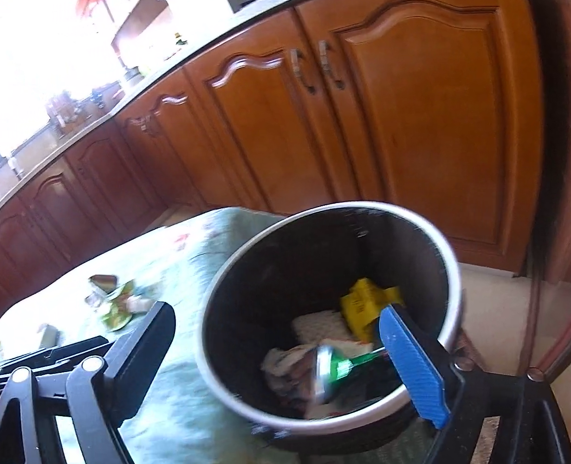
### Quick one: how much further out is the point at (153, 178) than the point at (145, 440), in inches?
About 53.5 inches

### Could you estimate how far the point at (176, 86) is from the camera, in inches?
About 33.2 inches

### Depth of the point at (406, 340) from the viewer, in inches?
About 3.5 inches

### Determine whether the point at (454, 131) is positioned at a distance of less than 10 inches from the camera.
No

